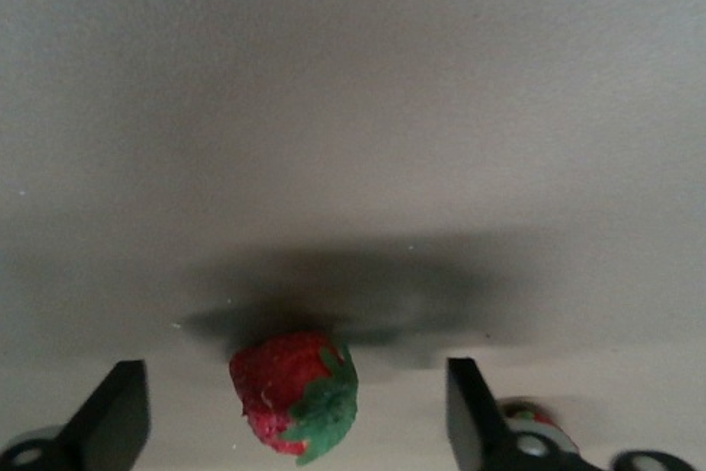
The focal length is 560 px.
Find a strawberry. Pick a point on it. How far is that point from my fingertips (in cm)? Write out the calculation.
Where the fingertips would meet: at (297, 374), depth ≈ 16.4 cm
Strawberry: at (294, 378), depth ≈ 14.4 cm
Ahead = object depth - fingertip depth = 14.4 - 16.4 = -2.0 cm
Right of the fingertips ≈ 0.0 cm
Down from the fingertips ≈ -0.6 cm
Total distance = sqrt(ahead^2 + right^2 + down^2) = sqrt((-2.0)^2 + 0.0^2 + (-0.6)^2) = 2.1 cm
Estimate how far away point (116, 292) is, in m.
0.15
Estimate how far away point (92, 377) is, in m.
0.17
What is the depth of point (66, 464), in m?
0.11
